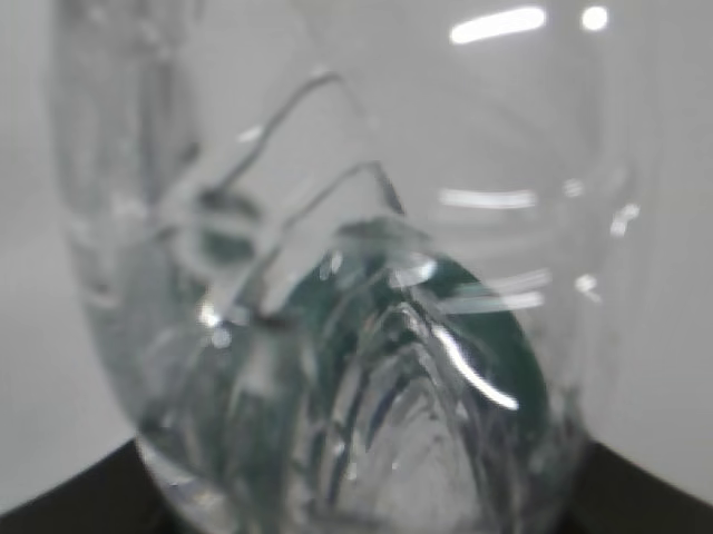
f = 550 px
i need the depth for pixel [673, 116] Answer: 28.3 centimeters
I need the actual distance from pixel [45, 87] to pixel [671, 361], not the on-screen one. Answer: 31.5 centimeters
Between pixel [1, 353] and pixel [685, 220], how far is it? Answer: 31.0 centimeters
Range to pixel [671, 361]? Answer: 27.5 centimeters
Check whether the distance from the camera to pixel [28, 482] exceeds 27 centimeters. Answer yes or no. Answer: no
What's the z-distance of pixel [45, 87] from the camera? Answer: 22.8 centimeters
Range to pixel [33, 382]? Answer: 21.4 centimeters
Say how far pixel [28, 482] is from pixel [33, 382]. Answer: 3.7 centimeters
